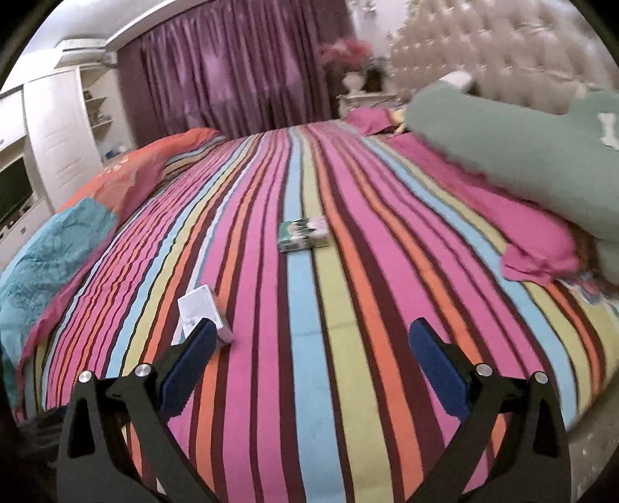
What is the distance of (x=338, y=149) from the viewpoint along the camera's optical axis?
29.18 inches

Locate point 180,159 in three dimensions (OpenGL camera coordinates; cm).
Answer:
(-62.4, 43.5, -92.0)

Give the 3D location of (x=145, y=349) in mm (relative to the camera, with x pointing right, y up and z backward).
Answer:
(-224, -128, -237)

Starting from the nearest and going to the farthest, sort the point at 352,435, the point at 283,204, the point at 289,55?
the point at 352,435 → the point at 283,204 → the point at 289,55

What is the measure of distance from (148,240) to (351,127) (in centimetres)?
101.1

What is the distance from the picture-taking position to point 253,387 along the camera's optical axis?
7.75 inches

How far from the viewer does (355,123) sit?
108.0 cm

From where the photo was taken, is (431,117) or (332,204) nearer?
(332,204)

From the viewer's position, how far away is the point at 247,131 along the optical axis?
7.918 ft

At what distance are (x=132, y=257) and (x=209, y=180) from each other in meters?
0.392

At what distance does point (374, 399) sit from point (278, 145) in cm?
98.7

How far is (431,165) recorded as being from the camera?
528 mm

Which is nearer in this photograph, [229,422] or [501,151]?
[229,422]

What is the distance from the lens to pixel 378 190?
468 mm

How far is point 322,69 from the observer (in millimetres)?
2080

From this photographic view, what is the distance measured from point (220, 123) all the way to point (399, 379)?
2.926 m

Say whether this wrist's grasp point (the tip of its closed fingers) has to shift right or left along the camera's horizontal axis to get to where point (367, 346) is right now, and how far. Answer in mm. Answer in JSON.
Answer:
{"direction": "right", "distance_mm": 51}

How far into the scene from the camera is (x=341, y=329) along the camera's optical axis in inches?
9.32

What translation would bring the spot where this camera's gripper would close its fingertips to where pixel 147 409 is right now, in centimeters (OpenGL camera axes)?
(-4.9, -0.9, 8.5)

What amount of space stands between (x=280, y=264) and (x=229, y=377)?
0.171m

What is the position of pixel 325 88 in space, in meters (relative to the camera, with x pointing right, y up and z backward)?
(0.132, 1.867, -2.230)

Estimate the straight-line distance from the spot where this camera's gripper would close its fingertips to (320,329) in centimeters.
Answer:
12.0

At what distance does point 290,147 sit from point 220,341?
0.815m

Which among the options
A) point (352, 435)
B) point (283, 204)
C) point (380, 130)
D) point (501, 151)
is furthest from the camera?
point (380, 130)

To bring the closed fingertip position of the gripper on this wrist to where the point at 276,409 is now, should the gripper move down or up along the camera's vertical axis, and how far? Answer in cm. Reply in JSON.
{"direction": "down", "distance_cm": 10.3}

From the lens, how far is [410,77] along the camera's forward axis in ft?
3.362

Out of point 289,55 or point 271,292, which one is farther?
point 289,55
